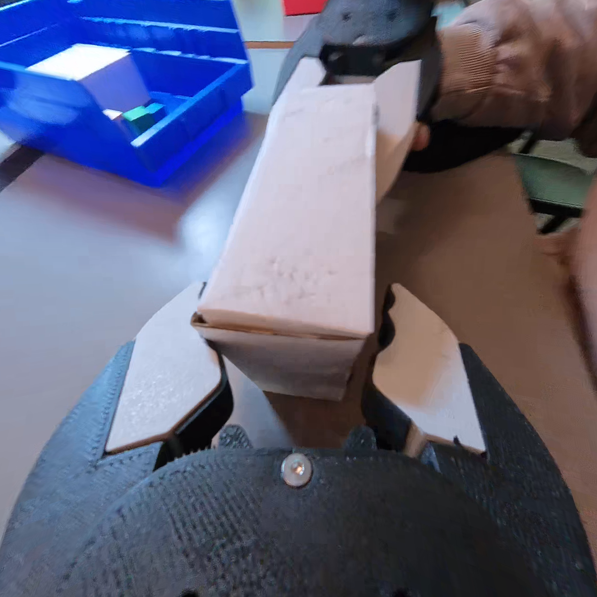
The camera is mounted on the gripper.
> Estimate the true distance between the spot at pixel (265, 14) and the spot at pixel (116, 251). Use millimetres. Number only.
687
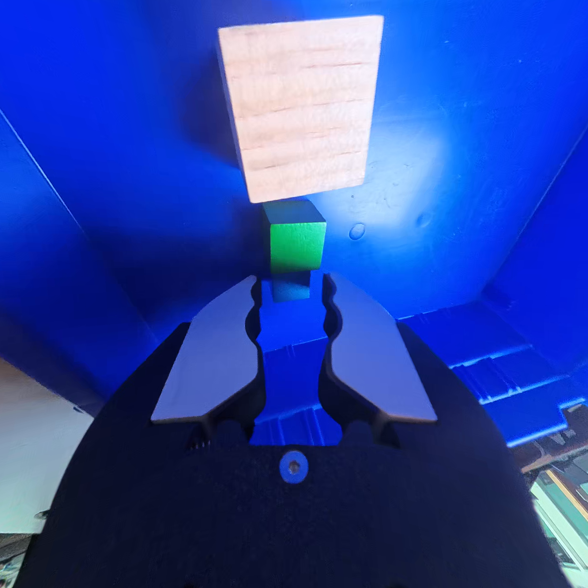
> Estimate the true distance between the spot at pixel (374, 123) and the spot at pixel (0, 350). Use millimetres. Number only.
161
